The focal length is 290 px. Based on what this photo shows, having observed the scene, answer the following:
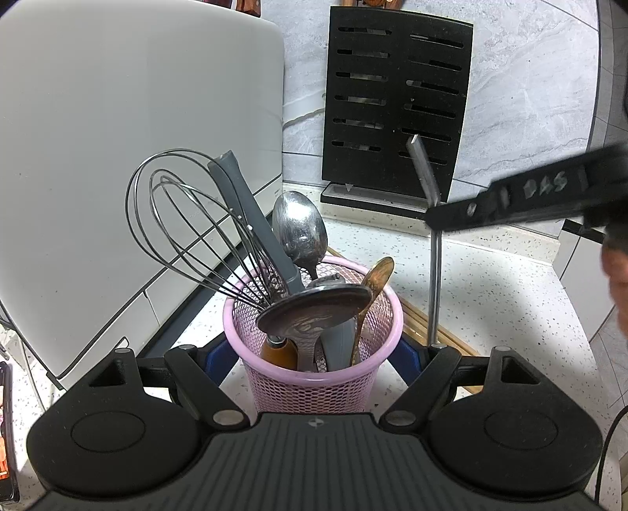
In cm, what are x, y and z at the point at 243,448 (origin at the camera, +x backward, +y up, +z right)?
(-5.1, -3.8, -1.4)

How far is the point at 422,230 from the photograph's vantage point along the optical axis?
15.32 inches

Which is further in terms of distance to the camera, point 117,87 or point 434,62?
point 434,62

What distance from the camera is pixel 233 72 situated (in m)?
0.23

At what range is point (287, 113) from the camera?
1.273 feet

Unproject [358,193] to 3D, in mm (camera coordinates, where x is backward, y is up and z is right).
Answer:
(-382, 93, 63)

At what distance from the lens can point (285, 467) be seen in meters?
0.05

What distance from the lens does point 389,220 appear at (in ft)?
1.28

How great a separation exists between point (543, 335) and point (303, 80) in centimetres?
44.6

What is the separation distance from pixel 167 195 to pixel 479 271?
357mm

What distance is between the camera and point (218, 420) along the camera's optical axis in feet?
0.20

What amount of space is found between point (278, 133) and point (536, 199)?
13.55 inches

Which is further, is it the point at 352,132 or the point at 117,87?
the point at 352,132

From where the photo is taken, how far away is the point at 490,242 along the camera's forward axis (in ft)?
1.19

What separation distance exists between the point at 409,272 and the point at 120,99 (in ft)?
1.06

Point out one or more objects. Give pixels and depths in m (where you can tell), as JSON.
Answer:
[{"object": "dark ladle", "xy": [314, 311]}, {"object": "straw", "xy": [433, 283]}, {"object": "black slotted knife block", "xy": [396, 98], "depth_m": 0.284}, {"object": "wooden spoon", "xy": [376, 275]}, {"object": "pink mesh utensil holder", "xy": [314, 377]}, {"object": "metal spoon", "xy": [300, 228]}]

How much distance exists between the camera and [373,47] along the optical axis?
0.849 ft

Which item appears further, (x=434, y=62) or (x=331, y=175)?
(x=331, y=175)
